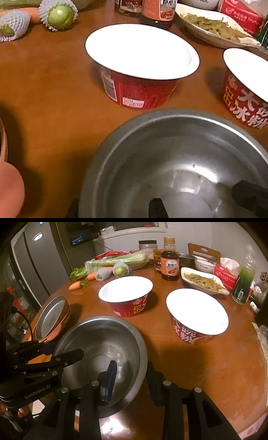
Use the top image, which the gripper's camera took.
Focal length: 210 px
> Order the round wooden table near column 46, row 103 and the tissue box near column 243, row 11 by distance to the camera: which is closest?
the round wooden table
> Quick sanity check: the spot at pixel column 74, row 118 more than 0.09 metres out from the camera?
yes
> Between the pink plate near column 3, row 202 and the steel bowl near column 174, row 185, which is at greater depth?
the steel bowl
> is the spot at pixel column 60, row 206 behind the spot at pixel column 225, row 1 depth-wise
no
